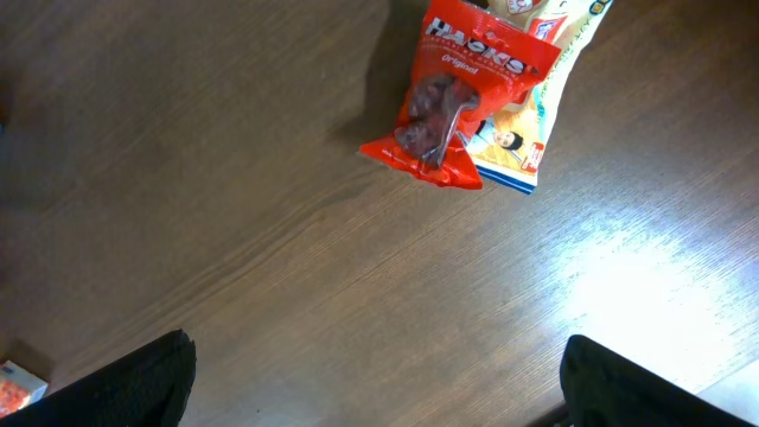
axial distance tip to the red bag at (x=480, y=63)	0.255 metres
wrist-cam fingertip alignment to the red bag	0.081 metres right and 0.053 metres up
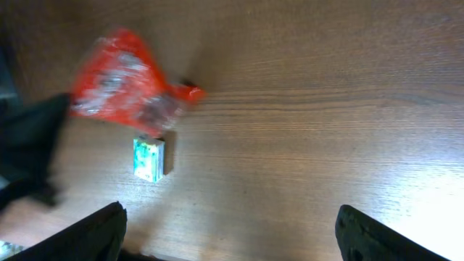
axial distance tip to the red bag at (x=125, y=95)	0.191 metres
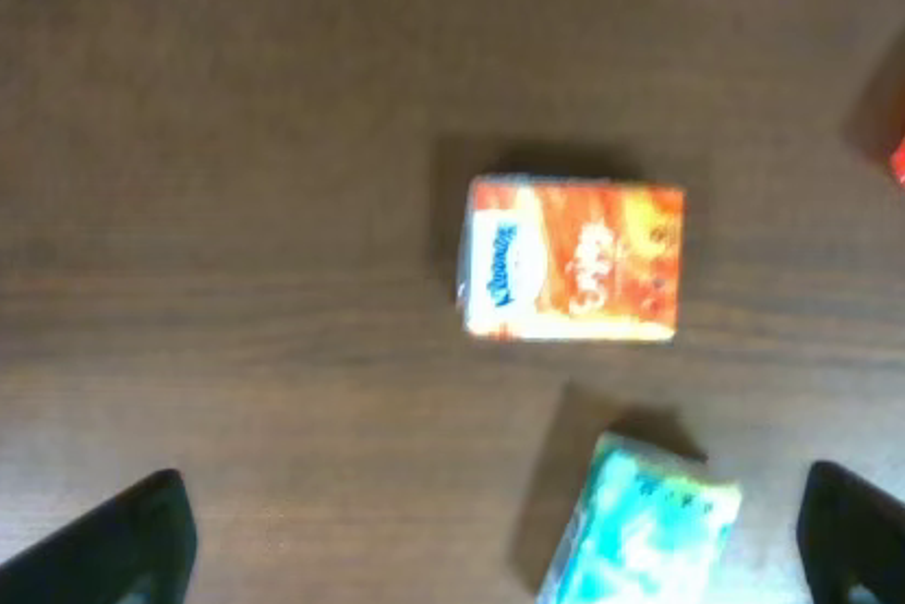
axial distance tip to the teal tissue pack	0.111 metres
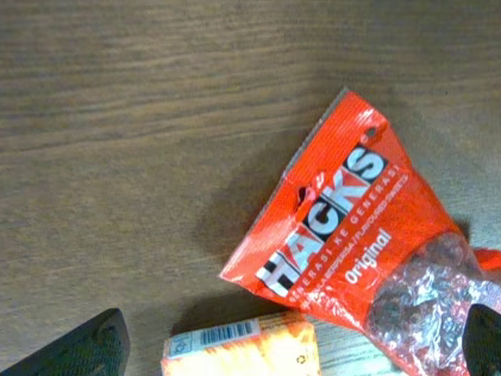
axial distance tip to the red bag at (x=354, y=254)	0.083 metres
